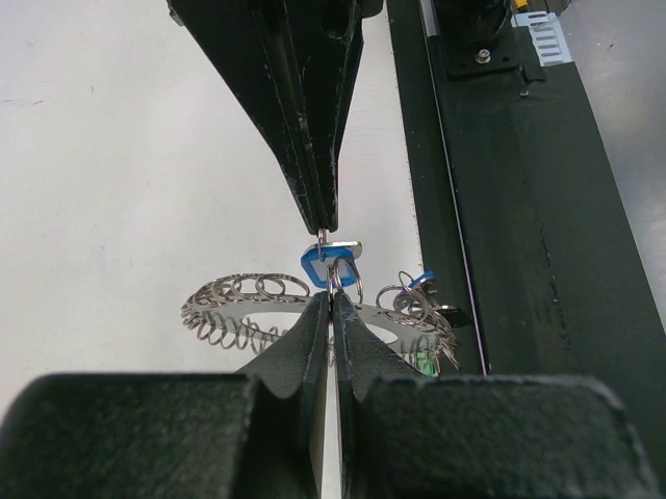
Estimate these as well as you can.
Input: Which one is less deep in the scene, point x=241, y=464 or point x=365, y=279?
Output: point x=241, y=464
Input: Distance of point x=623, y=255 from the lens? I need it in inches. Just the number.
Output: 12.5
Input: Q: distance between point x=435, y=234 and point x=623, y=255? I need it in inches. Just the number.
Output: 5.7
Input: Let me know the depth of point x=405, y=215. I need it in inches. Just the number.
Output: 14.2
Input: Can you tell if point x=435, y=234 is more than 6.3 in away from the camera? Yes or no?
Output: Yes
